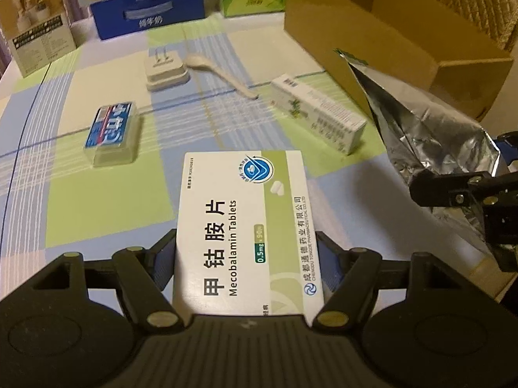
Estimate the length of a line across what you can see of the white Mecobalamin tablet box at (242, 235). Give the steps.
Real size ~ 6.7 cm
Edge pixels: (177, 234), (315, 237)
Size in pixels = sqrt((315 - 177)**2 + (237 - 234)**2) = 138 px
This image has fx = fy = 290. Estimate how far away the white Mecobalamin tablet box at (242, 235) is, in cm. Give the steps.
Depth = focal length * real size / size in pixels = 290 * 6.7 / 138 = 14.1 cm
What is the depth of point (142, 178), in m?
0.299
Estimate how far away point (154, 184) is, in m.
0.294
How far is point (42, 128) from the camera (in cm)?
35.1
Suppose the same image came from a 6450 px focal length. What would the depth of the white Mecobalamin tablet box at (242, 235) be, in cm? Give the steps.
Depth = focal length * real size / size in pixels = 6450 * 6.7 / 138 = 313.2 cm
